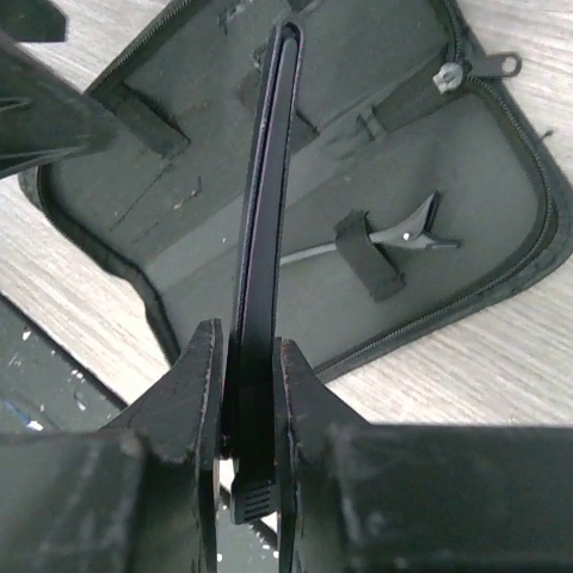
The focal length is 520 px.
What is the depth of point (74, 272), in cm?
34.3
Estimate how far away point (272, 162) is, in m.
0.12
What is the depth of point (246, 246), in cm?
11.8
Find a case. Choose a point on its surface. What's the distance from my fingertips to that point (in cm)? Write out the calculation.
Where the fingertips would meet: pixel (257, 346), depth ≈ 14.9 cm
Case: pixel (435, 211), depth ≈ 22.8 cm
Ahead = object depth − fingertip depth = 22.8 − 14.9 = 7.9 cm
Right of the fingertips ≈ 7.7 cm
Down from the fingertips ≈ -5.1 cm
Total distance = √(ahead² + right² + down²) = √(7.9² + 7.7² + (-5.1)²) = 12.2 cm
